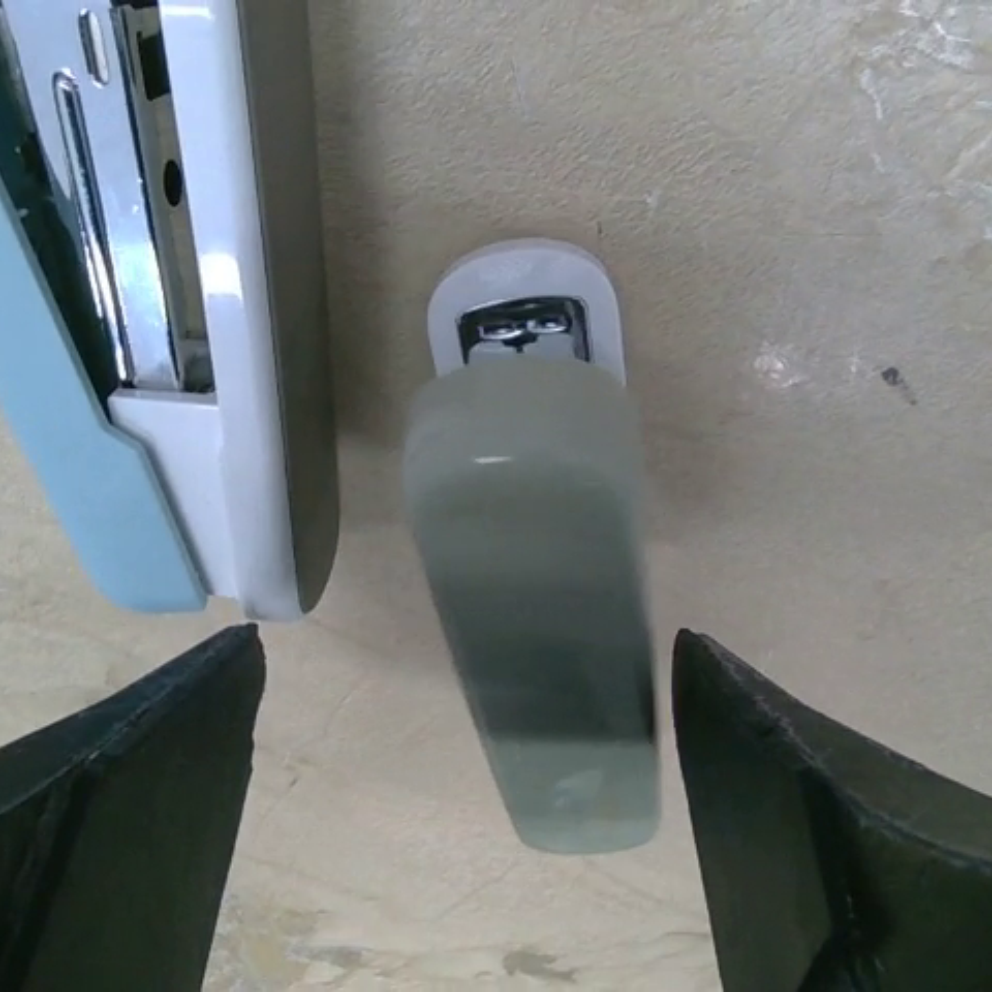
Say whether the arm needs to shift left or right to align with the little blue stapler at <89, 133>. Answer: Left.
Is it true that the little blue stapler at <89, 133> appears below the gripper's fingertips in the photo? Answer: No.
